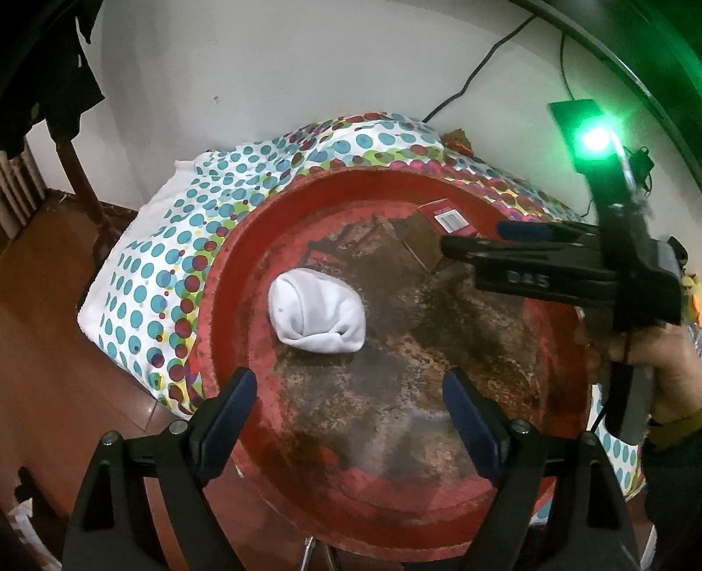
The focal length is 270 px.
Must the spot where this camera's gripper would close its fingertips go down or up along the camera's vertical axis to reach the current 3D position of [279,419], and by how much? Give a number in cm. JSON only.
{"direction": "down", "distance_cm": 4.2}

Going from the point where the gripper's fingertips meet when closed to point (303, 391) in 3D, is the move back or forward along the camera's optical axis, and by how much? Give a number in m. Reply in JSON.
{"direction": "forward", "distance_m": 0.038}

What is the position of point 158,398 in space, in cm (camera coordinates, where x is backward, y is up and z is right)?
(-27.6, -13.3, -25.5)

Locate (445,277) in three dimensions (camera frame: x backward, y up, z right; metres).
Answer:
(-0.239, 0.019, 0.089)

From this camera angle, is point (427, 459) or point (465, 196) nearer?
point (427, 459)

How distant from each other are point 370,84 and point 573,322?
463 millimetres

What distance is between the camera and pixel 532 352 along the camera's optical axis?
0.213 meters

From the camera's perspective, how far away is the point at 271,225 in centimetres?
21.2

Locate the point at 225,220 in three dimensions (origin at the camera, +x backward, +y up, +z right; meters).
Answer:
(-0.359, 0.115, -0.183)

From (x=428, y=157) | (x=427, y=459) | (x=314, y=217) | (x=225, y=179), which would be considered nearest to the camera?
(x=427, y=459)

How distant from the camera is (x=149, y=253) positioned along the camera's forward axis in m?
0.312

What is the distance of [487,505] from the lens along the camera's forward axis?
0.135m

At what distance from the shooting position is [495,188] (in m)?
0.360

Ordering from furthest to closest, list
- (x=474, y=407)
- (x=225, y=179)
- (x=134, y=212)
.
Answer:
(x=134, y=212) > (x=225, y=179) > (x=474, y=407)

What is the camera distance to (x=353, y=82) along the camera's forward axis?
36.3 centimetres

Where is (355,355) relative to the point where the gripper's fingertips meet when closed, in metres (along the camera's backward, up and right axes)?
(-0.057, -0.006, 0.004)

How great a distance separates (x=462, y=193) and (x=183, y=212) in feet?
1.540

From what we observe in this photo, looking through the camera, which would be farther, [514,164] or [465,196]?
[514,164]

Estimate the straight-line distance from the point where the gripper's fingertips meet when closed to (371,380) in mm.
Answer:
56

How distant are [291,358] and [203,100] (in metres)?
0.631

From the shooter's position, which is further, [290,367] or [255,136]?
[255,136]

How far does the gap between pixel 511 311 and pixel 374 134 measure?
28.6 cm

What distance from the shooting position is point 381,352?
0.631ft

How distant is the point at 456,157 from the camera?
373 mm

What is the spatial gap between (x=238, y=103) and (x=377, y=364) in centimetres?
58.6

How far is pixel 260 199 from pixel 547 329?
1.376ft

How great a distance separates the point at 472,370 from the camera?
0.640 feet
